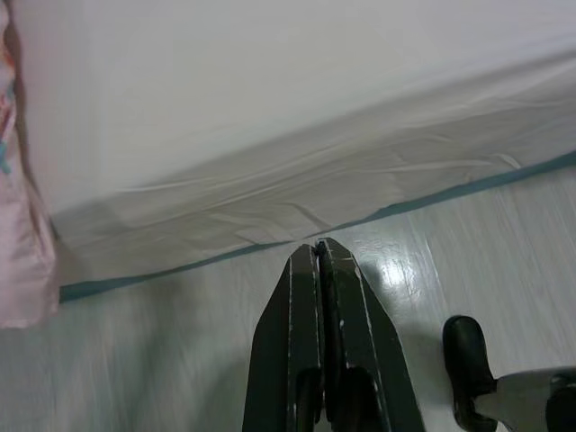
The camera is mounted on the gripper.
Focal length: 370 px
Q1. How far is the surface at (464,389) from the surface at (436,277)?
A1. ~18.9 cm

Q2. In the actual world, the surface at (431,220) is how far from the surface at (385,250)?
A2. ~10.6 cm

Q3. How far away does the surface at (464,389) sit from the point where this was shot?
A3. ~61.8 cm

